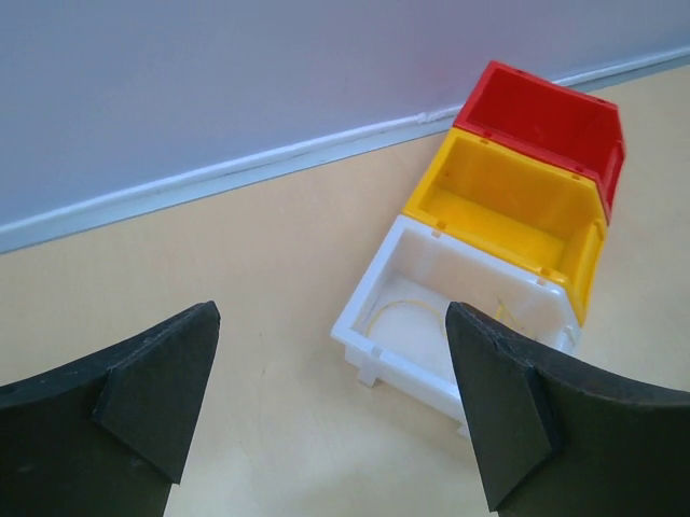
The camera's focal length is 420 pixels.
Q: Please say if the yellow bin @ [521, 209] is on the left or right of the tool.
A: right
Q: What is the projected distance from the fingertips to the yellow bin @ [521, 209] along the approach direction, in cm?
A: 23.2 cm
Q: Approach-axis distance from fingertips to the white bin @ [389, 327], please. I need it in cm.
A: 11.4 cm
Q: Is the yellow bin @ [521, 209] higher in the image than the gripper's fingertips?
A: yes
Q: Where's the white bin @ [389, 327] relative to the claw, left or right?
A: right
